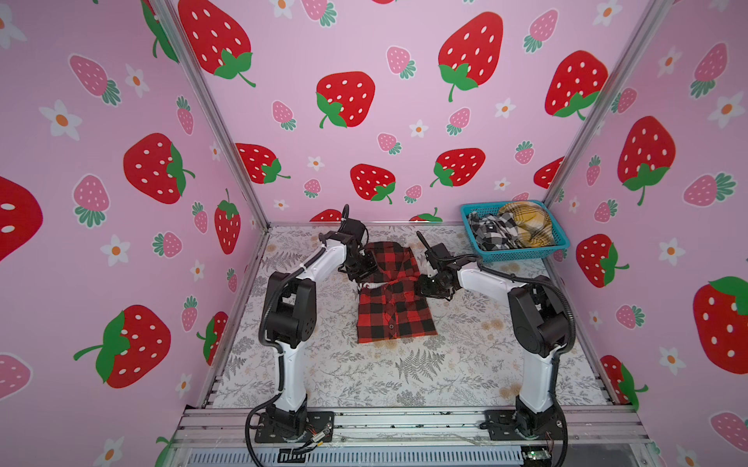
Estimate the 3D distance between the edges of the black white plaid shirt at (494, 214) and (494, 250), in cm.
17.9
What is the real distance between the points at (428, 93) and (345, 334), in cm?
80.0
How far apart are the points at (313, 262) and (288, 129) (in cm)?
56.3
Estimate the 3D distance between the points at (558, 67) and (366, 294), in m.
0.884
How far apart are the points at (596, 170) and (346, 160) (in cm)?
83.8
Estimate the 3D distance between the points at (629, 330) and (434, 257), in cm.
57.6
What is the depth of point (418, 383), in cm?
82.7
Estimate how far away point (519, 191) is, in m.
1.161
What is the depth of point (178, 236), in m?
0.754
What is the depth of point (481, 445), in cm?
72.6
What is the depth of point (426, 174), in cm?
108.8
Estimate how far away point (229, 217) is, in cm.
101.4
